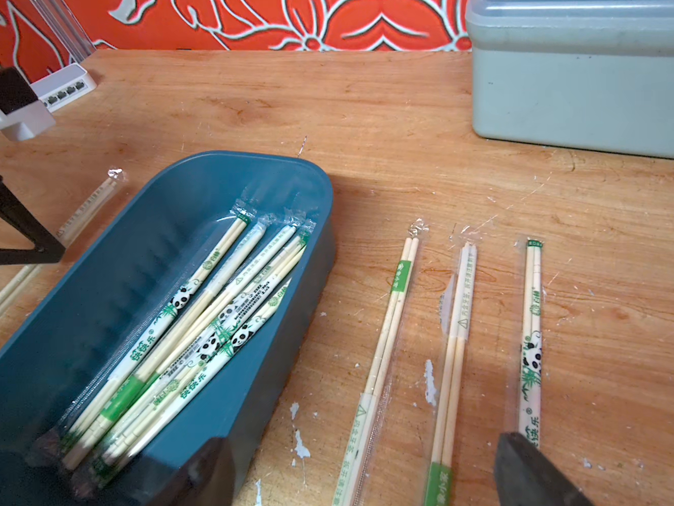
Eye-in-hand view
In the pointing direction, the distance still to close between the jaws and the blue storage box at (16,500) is 1.7 inches.
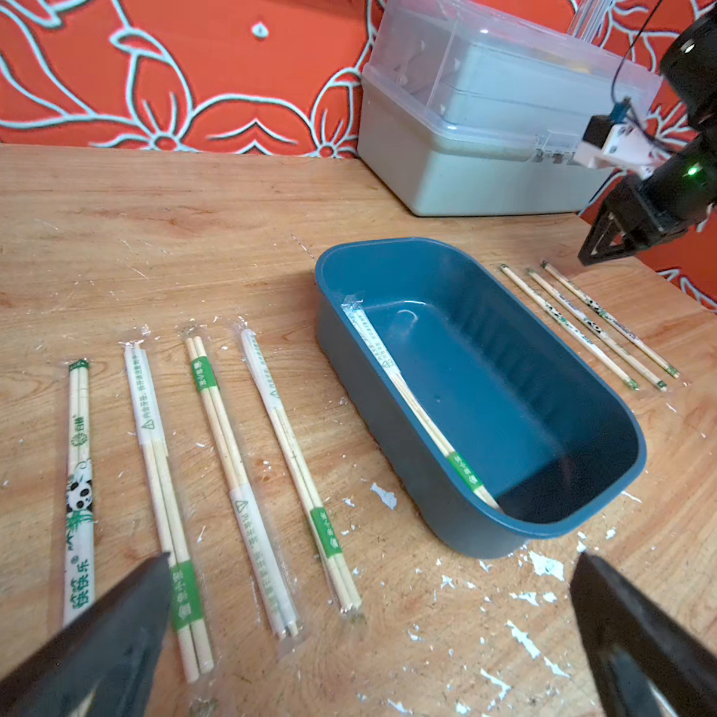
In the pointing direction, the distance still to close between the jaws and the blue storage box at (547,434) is 7.7 inches.
